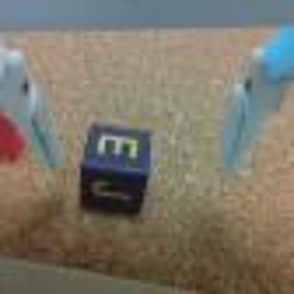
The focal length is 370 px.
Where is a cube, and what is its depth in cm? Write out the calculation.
Position in the image: (117, 169)
Endpoints: (109, 207), (120, 130)
Span in the image = sqrt((120 - 109)^2 + (207 - 130)^2) = 78 px
True span ≈ 4.2 cm
Distance from the camera = focal length * true span / span in the image = 370 * 4.2 / 78 = 19.9 cm
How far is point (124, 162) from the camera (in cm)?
18.8
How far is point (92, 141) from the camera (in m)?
0.19
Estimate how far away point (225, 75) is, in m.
0.33
